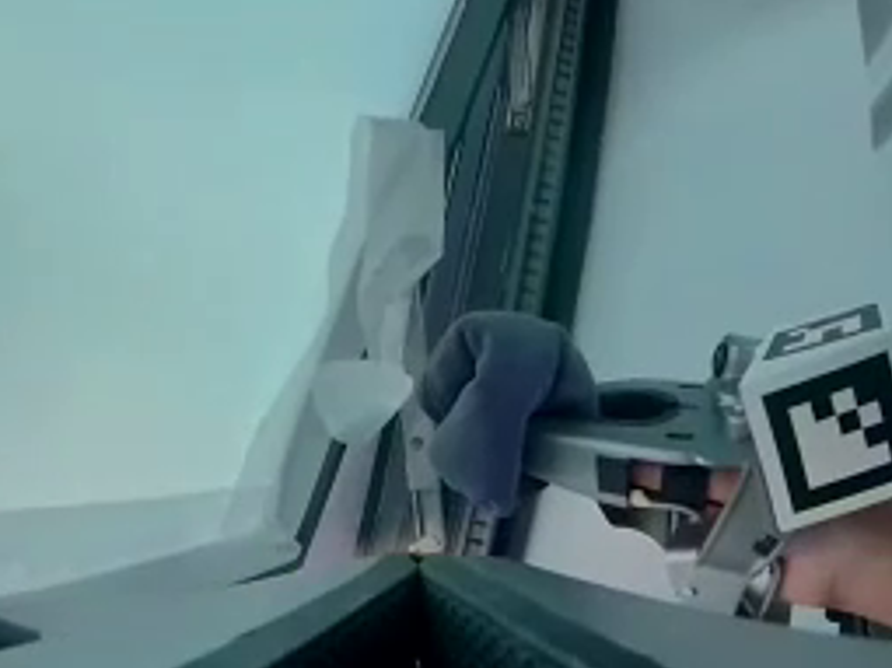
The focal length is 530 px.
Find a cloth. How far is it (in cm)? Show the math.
Location: (505, 368)
Opposite edges: (438, 474), (556, 326)
Size in pixels = sqrt((556 - 438)^2 + (474 - 326)^2) = 189 px
Physical size: about 9.2 cm
Distance from the camera = focal length * physical size / size in pixels = 530 * 9.2 / 189 = 25.8 cm
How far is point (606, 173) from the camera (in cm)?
48.0
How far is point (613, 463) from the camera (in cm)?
22.7
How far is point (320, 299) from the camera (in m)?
0.433
